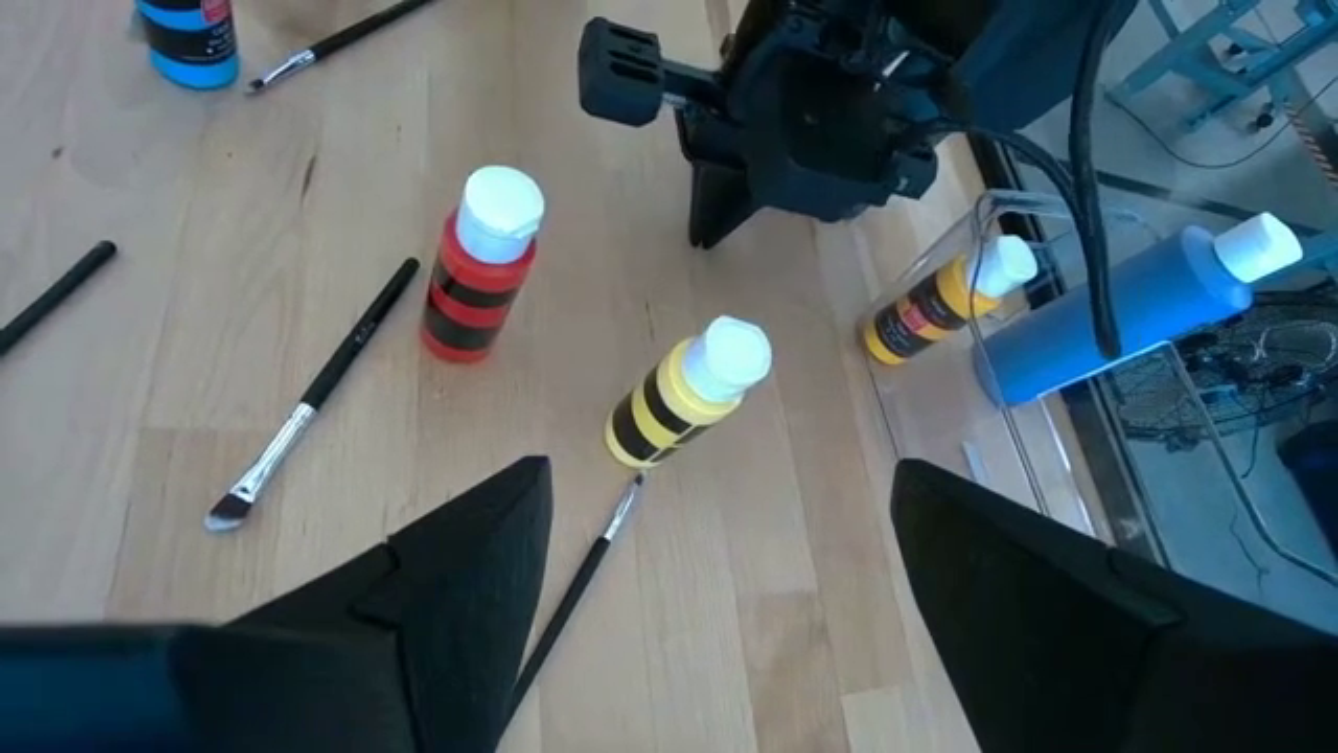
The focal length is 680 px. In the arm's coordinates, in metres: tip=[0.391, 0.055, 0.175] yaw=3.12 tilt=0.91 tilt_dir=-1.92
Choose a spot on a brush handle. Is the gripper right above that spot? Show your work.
Brush handle: at (565, 607)
Going straight down, the gripper lands at: (506, 626)
Offset right in the picture ~ 0.022 m
Offset up in the picture ~ 0.008 m
Picture right, in the arm's axes = (cos(yaw), sin(yaw)) = (cos(3.12), sin(3.12)) = (-1.000, 0.022)
Picture up, in the arm's axes = (-sin(yaw), cos(yaw)) = (-0.022, -1.000)
Move = offset right * picture right + offset up * picture up = 0.022 * (-1.000, 0.022) + 0.008 * (-0.022, -1.000) = (-0.022, -0.008) m
Goal = tip + move = (0.391, 0.055) + (-0.022, -0.008) = (0.369, 0.047) m
Length of the move = sqrt((-0.022)**2 + (-0.008)**2) = 0.023 m
Lined up (within 0.02 m)? 0.023 >= 0.02, so no
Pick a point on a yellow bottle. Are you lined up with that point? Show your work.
Yellow bottle: at (943, 304)
Going straight down, the gripper lands at: (506, 626)
Offset right in the picture ~ 0.200 m
Offset up in the picture ~ 0.166 m
Picture right, in the arm's axes = (cos(yaw), sin(yaw)) = (cos(3.12), sin(3.12)) = (-1.000, 0.022)
Picture up, in the arm's axes = (-sin(yaw), cos(yaw)) = (-0.022, -1.000)
Move = offset right * picture right + offset up * picture up = 0.200 * (-1.000, 0.022) + 0.166 * (-0.022, -1.000) = (-0.204, -0.162) m
Goal = tip + move = (0.391, 0.055) + (-0.204, -0.162) = (0.187, -0.107) m
Length of the move = sqrt((-0.204)**2 + (-0.162)**2) = 0.260 m
Lined up (within 0.02 m)? 0.260 >= 0.02, so no
